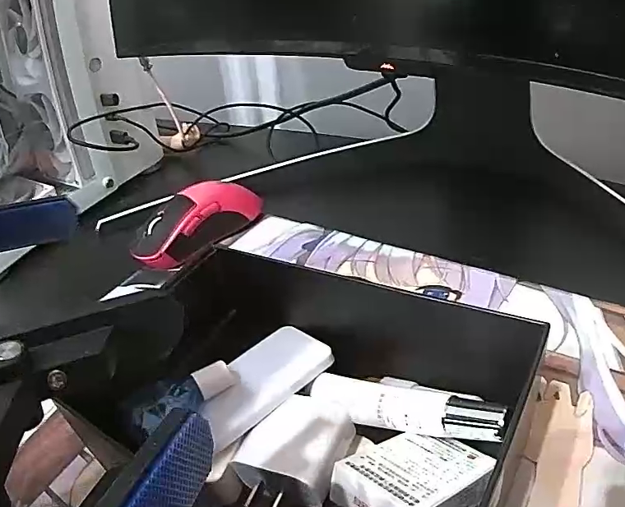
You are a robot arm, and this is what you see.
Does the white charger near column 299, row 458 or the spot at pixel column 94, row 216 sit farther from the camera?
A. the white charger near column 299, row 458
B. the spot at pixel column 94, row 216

B.

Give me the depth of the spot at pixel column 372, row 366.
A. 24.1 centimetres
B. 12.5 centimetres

A.

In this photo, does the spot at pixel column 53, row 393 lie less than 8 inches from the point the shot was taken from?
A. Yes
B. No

A.

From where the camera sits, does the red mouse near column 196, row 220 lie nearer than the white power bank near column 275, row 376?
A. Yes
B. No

B.

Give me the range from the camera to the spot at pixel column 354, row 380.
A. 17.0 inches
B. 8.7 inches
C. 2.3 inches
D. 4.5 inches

B.

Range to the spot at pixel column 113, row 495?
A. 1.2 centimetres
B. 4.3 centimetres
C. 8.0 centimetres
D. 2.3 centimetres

C.

